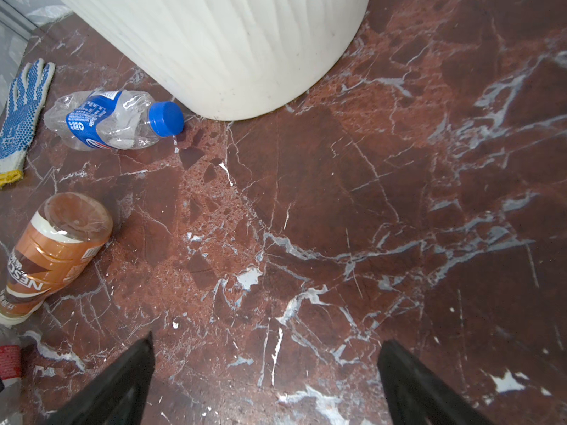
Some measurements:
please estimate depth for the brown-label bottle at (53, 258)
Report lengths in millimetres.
192mm

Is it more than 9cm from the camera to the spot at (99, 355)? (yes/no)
yes

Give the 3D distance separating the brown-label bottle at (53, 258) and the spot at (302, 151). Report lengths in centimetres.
23.3cm

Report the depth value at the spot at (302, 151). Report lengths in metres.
0.199m

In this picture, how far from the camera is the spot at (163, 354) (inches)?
7.7in

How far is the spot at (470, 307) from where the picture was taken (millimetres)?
146mm

